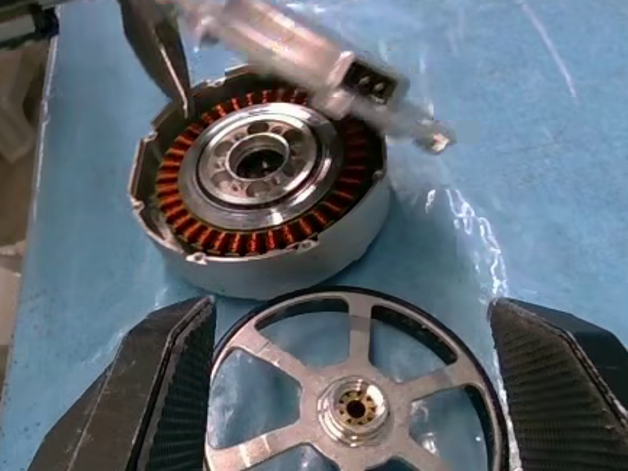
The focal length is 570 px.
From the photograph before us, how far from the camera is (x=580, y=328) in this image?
0.09 meters

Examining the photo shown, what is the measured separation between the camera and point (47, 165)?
0.863 feet

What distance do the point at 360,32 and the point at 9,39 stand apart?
0.16m

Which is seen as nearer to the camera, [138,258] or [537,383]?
[537,383]

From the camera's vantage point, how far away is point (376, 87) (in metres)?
0.17

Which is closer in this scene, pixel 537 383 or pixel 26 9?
pixel 537 383

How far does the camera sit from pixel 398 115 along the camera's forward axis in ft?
0.57

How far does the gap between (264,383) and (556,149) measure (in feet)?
0.46

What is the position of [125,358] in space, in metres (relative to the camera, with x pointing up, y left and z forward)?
(-0.017, 0.026, 0.076)

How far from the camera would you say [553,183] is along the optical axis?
217mm

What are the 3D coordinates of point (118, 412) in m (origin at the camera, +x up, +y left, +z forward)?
(-0.021, 0.024, 0.067)

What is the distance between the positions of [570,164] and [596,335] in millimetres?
154

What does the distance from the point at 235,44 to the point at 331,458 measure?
11.9 centimetres

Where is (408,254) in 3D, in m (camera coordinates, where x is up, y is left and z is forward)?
(-0.007, -0.034, 0.208)

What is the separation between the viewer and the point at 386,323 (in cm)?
18.5

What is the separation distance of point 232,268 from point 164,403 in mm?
113

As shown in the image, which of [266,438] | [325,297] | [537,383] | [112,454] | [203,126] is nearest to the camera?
[112,454]

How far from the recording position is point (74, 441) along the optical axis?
0.211 feet

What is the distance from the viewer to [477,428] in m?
0.17

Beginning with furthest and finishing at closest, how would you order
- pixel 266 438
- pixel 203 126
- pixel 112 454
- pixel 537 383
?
pixel 203 126
pixel 266 438
pixel 537 383
pixel 112 454

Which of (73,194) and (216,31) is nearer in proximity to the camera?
(216,31)

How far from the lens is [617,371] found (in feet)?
0.24

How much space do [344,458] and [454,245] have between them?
9.5 centimetres
